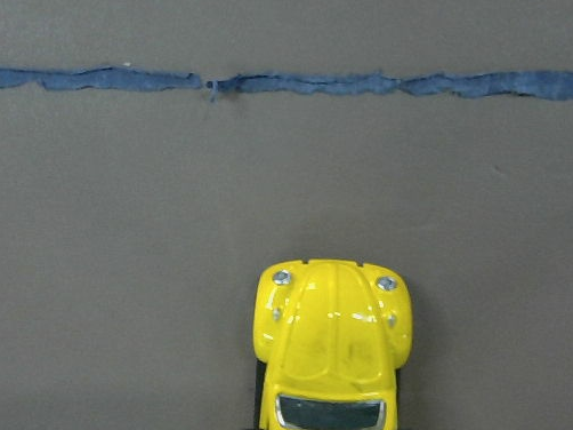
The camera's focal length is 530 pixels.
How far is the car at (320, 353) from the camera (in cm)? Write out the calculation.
Actual span ~ 4.3 cm
Endpoints: (256, 353), (409, 353)
Span in the image = 409 - 256 = 153 px
Distance from the camera = focal length * actual span / span in the image = 530 * 4.3 / 153 = 14.9 cm
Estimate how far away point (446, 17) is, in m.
0.178
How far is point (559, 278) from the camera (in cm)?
17.3
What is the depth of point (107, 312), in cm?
18.2
